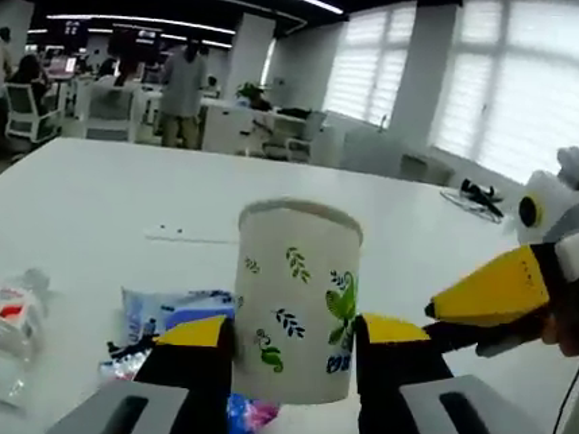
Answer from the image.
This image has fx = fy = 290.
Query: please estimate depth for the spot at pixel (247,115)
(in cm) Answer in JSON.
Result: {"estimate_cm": 315.4}
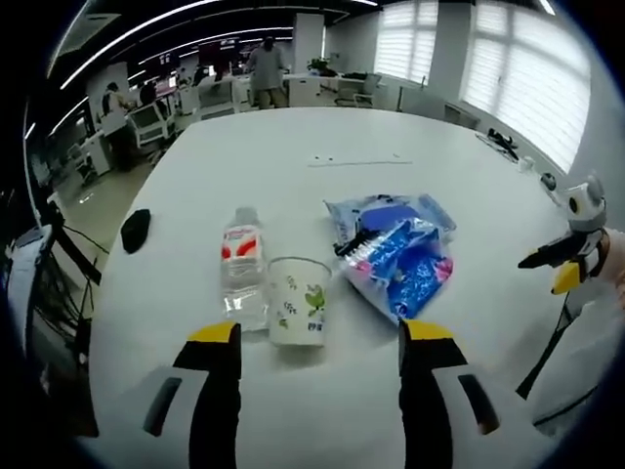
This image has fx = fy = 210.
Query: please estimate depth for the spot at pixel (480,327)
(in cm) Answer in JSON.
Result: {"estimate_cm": 20.6}
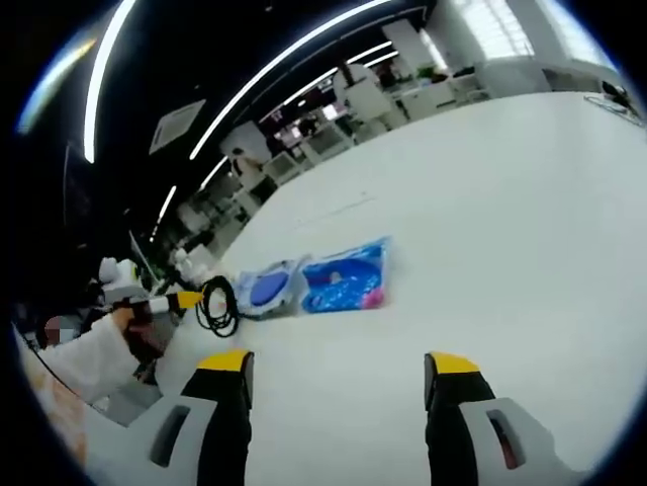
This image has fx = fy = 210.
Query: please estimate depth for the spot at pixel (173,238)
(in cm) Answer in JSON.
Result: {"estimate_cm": 413.0}
